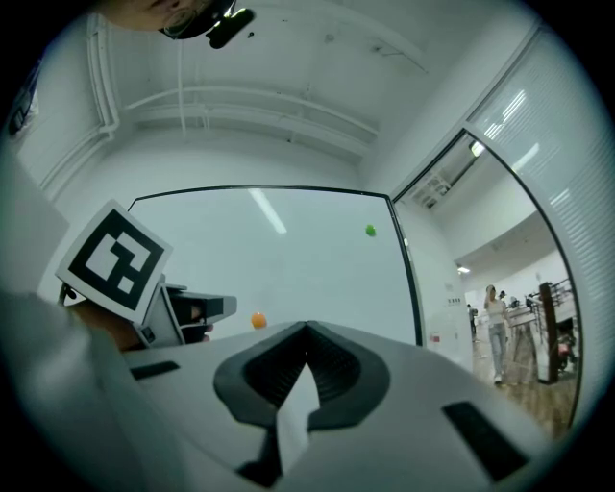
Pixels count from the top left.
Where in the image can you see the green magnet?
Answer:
(372,230)
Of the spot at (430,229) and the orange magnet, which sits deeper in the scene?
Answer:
The spot at (430,229).
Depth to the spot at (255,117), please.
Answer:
1.3 m.
